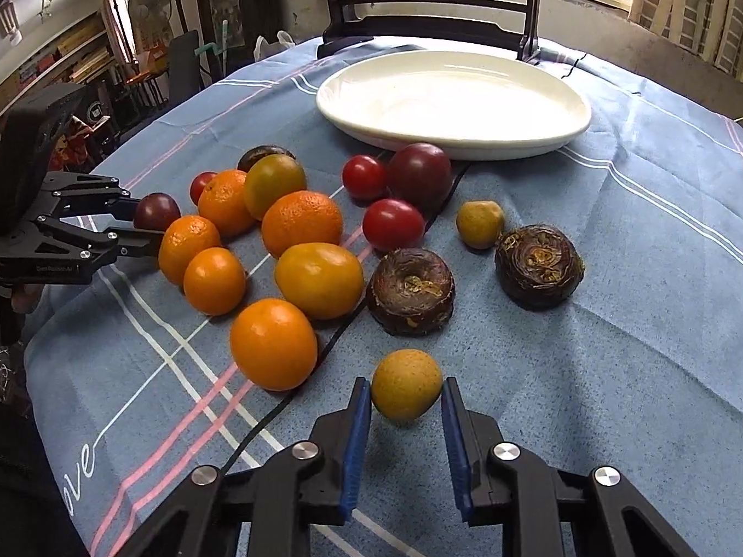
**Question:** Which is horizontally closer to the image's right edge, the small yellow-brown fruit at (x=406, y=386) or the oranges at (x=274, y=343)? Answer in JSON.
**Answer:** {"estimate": "the small yellow-brown fruit"}

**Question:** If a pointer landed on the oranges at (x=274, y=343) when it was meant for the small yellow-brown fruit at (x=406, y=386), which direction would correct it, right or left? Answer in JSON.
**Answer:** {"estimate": "right"}

